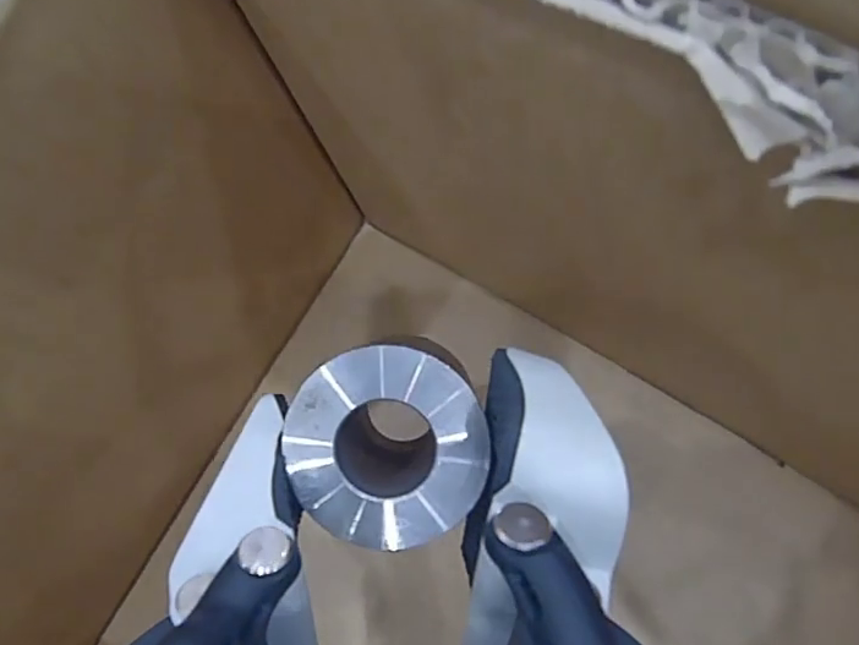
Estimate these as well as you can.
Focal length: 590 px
**Question:** In the real world, how wide is the grey toothed metal disc near x=360, y=402, in m?
**Answer:** Roughly 0.036 meters

**Question:** What distance is the box from the camera at, in m?
**Answer:** Roughly 0.063 meters

**Question:** Say the depth of the grey toothed metal disc near x=360, y=402. Answer in m.
**Answer:** Roughly 0.105 meters

**Question:** Estimate the distance that separates the grey toothed metal disc near x=360, y=402 and the box near x=767, y=83. Answer in m.
**Answer:** Roughly 0.075 meters

